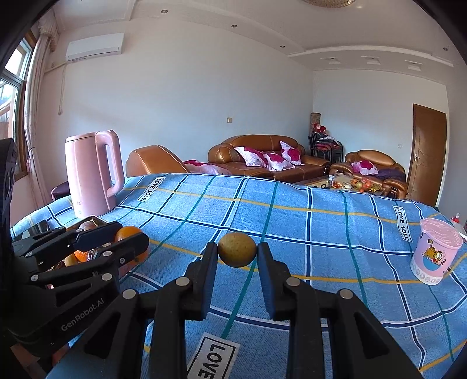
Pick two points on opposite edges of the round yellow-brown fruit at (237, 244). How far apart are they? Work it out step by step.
Physical size ≈ 2.4 cm
Edges: (237, 232), (237, 267)
Size in the image = 267 − 232 = 35 px
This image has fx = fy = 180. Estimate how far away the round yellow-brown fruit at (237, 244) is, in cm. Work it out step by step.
Distance from the camera = focal length × physical size ÷ size in the image = 180 × 2.4 ÷ 35 = 12.3 cm
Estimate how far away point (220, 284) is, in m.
0.204
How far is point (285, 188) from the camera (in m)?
0.376
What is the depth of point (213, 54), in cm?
207.4
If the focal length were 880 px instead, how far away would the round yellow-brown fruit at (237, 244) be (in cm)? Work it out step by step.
Distance from the camera = focal length × physical size ÷ size in the image = 880 × 2.4 ÷ 35 = 60.3 cm
